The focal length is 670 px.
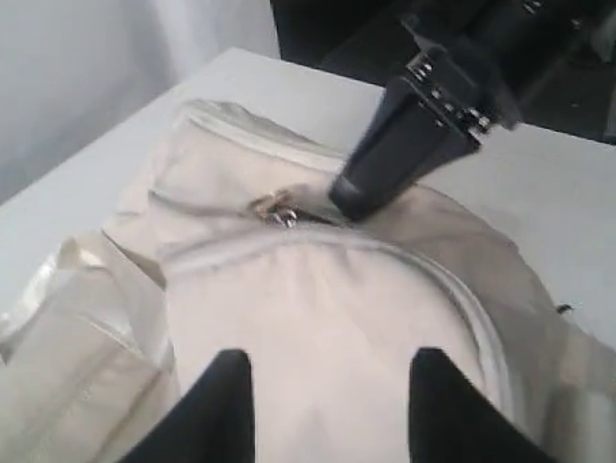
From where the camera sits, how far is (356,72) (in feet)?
6.59

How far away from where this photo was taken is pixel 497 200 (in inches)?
21.44

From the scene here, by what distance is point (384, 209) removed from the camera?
31.9 centimetres

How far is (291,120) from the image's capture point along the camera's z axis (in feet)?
2.20

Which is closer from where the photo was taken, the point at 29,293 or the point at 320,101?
the point at 29,293

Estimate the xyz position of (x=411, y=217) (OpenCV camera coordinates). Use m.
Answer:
(0.050, -0.007, 0.318)

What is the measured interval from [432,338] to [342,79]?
52.4 cm

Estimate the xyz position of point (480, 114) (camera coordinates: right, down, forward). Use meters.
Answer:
(0.078, -0.053, 0.300)

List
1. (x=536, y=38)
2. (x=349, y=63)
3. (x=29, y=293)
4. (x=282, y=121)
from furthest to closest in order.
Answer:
(x=349, y=63)
(x=282, y=121)
(x=29, y=293)
(x=536, y=38)

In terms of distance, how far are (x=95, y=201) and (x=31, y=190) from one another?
72mm

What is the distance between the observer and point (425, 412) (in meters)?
0.09

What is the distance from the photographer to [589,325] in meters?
0.43

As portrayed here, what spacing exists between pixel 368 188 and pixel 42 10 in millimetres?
495

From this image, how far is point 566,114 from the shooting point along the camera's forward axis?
6.111 feet

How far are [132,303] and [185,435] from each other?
373 mm

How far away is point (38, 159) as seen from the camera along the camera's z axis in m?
0.71

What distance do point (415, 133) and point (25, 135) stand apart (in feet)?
1.70

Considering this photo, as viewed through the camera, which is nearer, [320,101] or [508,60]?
[508,60]

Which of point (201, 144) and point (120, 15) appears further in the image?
point (120, 15)

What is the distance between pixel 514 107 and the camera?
0.30 meters

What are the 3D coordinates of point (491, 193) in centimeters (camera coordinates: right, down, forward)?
(15.3, -3.2, 55.3)

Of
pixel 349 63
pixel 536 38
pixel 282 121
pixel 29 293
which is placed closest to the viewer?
pixel 536 38

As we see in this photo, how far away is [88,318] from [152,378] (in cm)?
7.1
